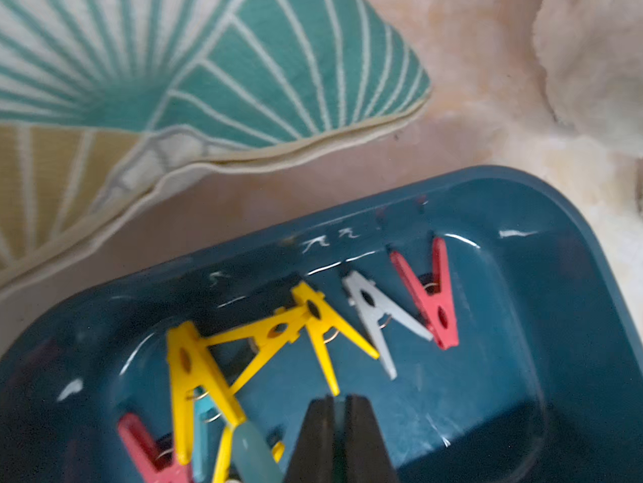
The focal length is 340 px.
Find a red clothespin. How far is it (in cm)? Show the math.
Location: (167, 478)
Endpoints: (143, 479), (177, 460)
Size in pixels = sqrt((177 - 143)**2 + (479 - 460)**2) = 39 px
Physical size ~ 1.8 cm
Depth = focal length * physical size / size in pixels = 340 * 1.8 / 39 = 15.7 cm
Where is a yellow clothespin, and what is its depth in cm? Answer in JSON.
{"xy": [195, 370], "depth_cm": 15.8}
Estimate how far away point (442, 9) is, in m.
0.238
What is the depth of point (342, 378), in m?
0.185
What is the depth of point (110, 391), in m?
0.162
